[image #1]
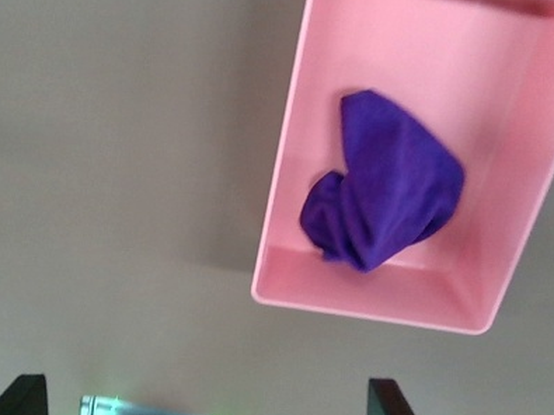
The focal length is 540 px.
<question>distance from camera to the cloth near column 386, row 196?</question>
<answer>53.4 cm.</answer>
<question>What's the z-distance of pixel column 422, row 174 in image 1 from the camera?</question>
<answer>54.9 cm.</answer>
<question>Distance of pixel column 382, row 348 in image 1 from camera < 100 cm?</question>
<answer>Yes.</answer>
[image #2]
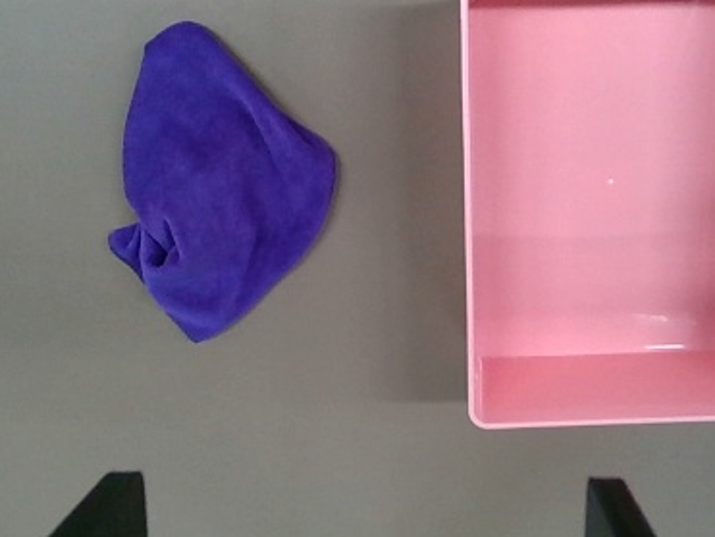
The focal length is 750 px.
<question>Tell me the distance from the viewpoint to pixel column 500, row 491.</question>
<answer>68.2 cm.</answer>
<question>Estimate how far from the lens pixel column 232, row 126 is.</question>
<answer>58.0 cm.</answer>
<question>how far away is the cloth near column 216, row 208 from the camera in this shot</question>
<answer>58.4 cm.</answer>
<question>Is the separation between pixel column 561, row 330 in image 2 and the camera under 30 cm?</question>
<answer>No.</answer>
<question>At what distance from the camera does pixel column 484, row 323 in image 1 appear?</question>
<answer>54.7 cm.</answer>
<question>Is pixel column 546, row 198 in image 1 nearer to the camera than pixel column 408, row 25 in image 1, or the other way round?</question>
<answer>Pixel column 408, row 25 in image 1.</answer>
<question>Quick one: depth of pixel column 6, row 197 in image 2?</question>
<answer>62.9 cm.</answer>
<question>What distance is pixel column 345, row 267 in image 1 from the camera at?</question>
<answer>60.8 cm.</answer>
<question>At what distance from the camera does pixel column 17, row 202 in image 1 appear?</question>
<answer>58.9 cm.</answer>
